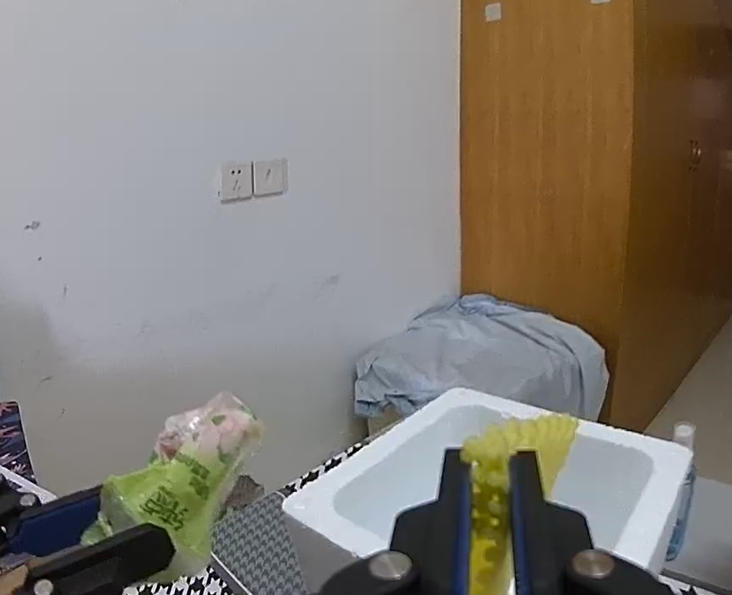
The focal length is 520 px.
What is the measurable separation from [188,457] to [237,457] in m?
0.02

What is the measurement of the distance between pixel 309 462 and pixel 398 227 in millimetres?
730

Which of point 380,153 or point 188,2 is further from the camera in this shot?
point 380,153

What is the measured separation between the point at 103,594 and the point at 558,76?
1514 millimetres

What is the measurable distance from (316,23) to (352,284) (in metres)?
0.71

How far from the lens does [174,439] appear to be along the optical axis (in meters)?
0.18

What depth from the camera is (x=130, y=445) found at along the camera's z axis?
42.24 inches

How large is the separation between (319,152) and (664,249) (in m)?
1.16

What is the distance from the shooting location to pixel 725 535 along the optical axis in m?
0.35

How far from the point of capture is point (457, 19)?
4.905ft

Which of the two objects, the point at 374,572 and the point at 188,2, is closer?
the point at 374,572

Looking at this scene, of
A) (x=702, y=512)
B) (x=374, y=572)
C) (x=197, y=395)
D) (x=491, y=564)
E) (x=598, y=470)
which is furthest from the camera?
(x=197, y=395)

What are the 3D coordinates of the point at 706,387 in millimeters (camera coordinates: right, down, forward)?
(1577, 417, 2023)

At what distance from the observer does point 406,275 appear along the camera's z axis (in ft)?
5.20

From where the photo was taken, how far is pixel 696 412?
1842 millimetres

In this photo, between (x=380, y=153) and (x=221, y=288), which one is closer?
(x=221, y=288)

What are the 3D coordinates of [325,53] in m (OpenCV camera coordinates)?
(-0.132, -0.620, 1.230)

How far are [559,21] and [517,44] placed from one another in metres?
0.15

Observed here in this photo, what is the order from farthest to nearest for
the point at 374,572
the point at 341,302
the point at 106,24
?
1. the point at 341,302
2. the point at 106,24
3. the point at 374,572

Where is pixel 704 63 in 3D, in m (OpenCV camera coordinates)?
(1.306, -1.000, 1.622)

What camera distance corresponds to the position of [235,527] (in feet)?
1.54

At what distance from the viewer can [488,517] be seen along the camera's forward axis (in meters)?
0.11

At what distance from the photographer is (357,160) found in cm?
137.3
